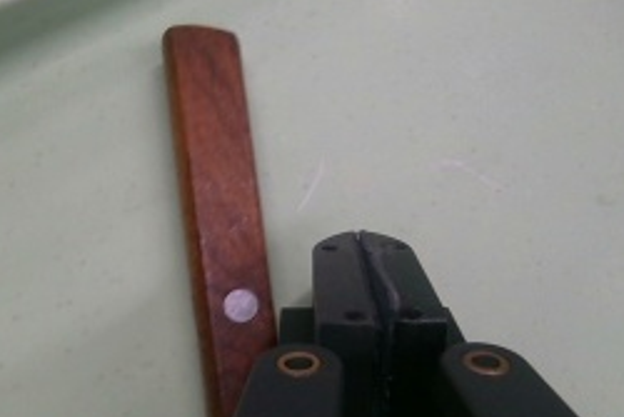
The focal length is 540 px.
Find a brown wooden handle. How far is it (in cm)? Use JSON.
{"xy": [200, 51], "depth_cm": 11.2}
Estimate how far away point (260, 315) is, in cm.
9.8
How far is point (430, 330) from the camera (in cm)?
7.6
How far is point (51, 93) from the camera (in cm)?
11.0
